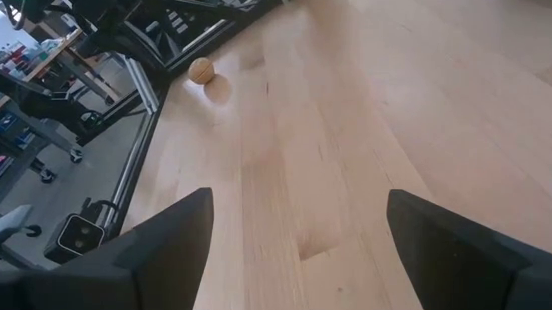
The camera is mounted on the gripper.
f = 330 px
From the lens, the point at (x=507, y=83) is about 22 cm away.
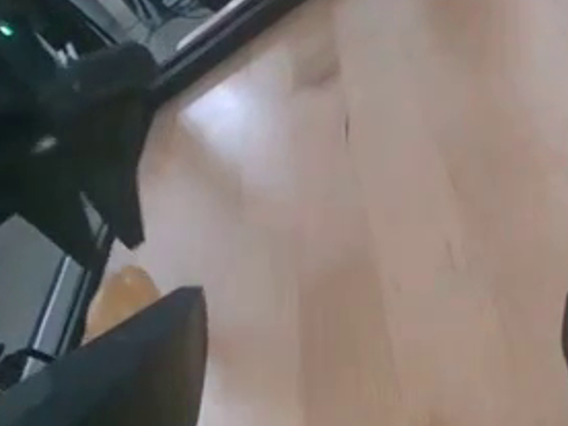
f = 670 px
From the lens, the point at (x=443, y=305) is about 28 cm away.
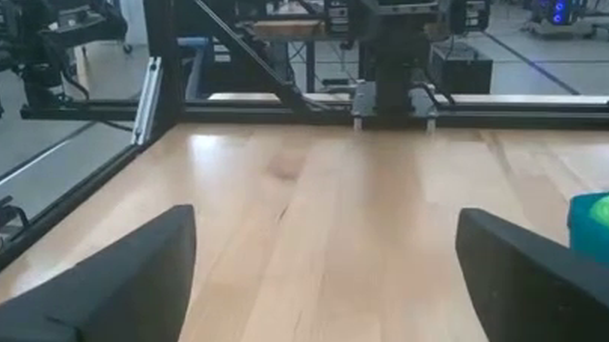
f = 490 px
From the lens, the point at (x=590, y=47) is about 446 cm away.
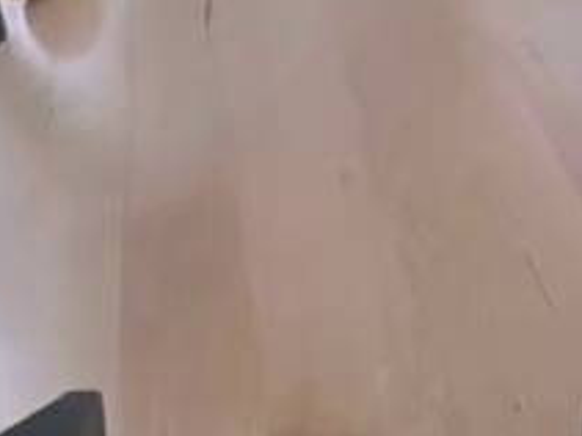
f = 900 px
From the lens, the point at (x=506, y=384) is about 20 cm away.
